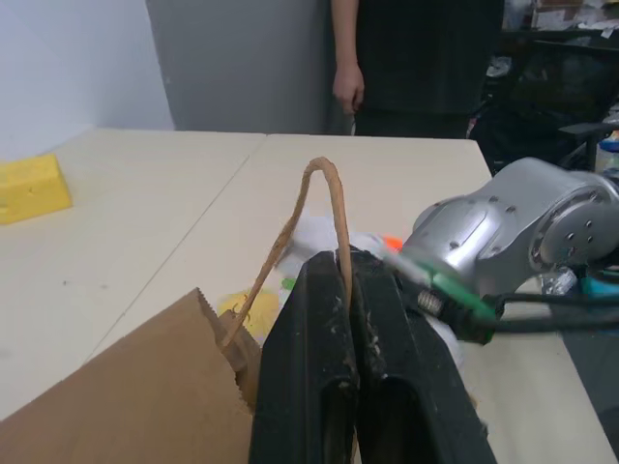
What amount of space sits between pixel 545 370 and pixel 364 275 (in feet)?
0.967

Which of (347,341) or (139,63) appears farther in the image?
(139,63)

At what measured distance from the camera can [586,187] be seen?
0.192m

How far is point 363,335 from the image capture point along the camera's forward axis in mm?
63

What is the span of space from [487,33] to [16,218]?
0.982 metres

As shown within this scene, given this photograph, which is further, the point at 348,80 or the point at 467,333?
the point at 348,80

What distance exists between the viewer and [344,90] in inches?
35.27

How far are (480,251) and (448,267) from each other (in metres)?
0.020

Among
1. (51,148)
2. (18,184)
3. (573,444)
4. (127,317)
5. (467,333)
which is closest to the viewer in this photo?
(467,333)

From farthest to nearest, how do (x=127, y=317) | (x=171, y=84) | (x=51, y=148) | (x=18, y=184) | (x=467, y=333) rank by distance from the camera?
(x=171, y=84) → (x=51, y=148) → (x=18, y=184) → (x=127, y=317) → (x=467, y=333)

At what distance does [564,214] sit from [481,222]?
0.041 m

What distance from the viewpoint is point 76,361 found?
31.5cm

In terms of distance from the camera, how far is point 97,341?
1.084ft

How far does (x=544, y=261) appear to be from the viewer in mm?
204

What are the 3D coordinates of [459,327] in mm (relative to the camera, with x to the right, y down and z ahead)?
(68, 42, 171)

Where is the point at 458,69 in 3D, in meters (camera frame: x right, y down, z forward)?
(0.346, -0.384, 0.875)

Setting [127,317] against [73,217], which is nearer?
[127,317]

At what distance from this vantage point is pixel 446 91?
0.887 metres

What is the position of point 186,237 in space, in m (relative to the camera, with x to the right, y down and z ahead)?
(-0.147, 0.003, 0.457)

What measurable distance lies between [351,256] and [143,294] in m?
0.349

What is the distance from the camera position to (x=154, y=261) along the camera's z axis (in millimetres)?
422

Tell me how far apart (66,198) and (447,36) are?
2.690 ft

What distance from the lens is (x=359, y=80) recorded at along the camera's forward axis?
89.2 cm
